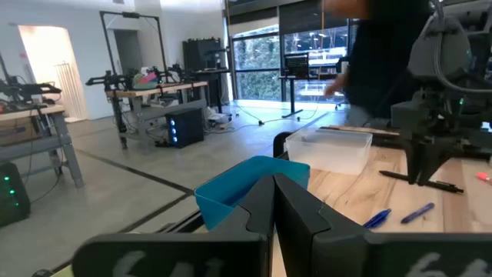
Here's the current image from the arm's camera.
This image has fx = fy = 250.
Query: Does the blue pen near (429, 206) sit on the left-hand side of the gripper in this picture? Answer yes or no.
Result: No.
Query: How much higher or lower than the tool line is the blue pen near (429, 206), as seen by the wrist camera?
Result: 0.19 meters down.
Query: How much approach distance remains between the fingertips and the blue pen near (429, 206)?
Result: 0.25 meters.
